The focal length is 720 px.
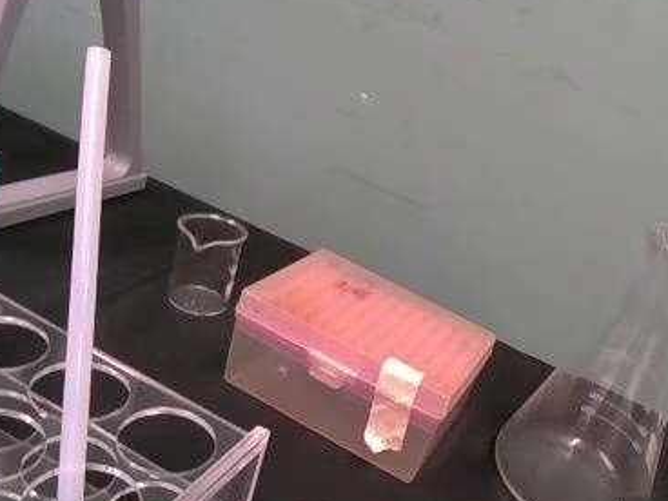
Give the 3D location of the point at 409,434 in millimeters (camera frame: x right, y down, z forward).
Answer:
(35, 86, 328)

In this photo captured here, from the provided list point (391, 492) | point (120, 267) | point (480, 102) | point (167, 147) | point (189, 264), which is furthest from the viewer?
point (167, 147)

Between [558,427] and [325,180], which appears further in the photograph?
[325,180]

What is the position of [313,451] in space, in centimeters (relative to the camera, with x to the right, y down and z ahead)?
(-1.0, 9.7, 34.7)

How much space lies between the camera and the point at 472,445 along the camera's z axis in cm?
37.7

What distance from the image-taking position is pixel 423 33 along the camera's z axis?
72.0 cm

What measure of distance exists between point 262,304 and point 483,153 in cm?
43.7

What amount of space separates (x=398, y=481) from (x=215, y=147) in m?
0.605

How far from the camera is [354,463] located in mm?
345

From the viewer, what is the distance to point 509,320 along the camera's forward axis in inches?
30.28

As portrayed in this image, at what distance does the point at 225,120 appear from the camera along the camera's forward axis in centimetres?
85.5

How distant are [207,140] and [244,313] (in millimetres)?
553

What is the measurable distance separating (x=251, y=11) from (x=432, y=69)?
0.704ft

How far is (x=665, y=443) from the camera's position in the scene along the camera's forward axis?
1.384 ft

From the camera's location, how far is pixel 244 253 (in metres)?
0.506

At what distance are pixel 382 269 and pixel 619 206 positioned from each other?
0.274 metres

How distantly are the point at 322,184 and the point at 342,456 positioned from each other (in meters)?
0.506

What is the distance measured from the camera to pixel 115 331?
1.297 ft

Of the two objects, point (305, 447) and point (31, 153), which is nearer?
point (305, 447)

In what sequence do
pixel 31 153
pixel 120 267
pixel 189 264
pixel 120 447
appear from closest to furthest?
1. pixel 120 447
2. pixel 189 264
3. pixel 120 267
4. pixel 31 153

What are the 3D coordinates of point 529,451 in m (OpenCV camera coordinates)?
(0.098, 0.101, 0.347)

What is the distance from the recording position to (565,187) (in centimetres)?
70.1

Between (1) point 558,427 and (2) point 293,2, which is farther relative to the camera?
(2) point 293,2
